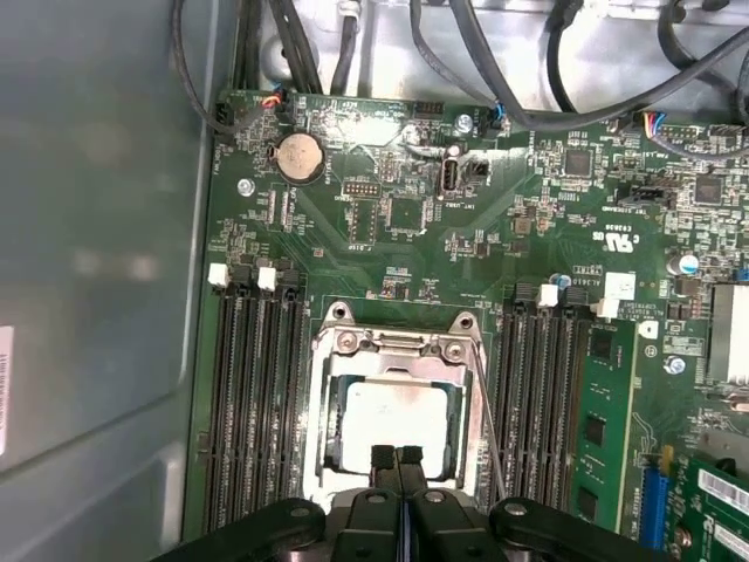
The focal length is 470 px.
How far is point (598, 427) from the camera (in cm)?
18.2
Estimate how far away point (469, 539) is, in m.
0.09
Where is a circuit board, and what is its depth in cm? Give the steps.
Pixel: (433, 211)
Edge pixels: (201, 316), (710, 316)
Apparent span = 710 - 201 = 509 px
Physical span ≈ 22.4 cm
Distance from the camera = focal length · physical span / apparent span = 470 · 22.4 / 509 = 20.7 cm
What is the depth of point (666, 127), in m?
0.20
